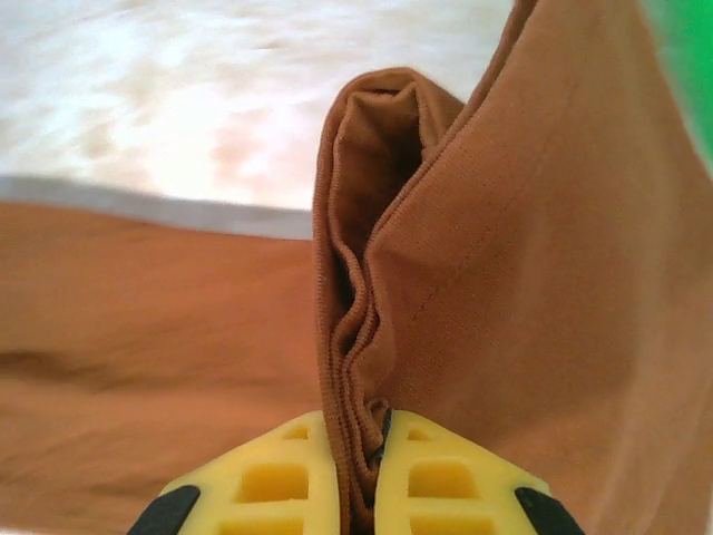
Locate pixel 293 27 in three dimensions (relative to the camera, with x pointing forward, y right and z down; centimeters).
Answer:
(36.4, -5.3, -20.5)

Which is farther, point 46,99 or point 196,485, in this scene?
point 46,99

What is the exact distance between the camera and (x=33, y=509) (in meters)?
0.314

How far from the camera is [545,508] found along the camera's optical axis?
0.190 ft

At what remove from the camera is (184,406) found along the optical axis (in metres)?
0.310

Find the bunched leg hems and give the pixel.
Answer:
(361, 334)

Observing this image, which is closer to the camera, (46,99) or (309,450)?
(309,450)

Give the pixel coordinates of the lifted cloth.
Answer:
[525,245]

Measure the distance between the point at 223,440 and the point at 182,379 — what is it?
5.5 centimetres

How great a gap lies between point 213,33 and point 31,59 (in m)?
0.193

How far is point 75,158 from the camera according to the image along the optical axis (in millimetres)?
385

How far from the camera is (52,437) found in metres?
0.321

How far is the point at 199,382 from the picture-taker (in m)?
0.314

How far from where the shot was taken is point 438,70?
328 mm

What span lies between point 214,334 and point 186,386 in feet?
0.136

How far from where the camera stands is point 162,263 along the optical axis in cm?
34.0

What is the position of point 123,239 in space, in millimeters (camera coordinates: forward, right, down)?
(353, -189, -27)

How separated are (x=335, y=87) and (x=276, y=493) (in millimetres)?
327

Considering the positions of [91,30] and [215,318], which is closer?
[215,318]
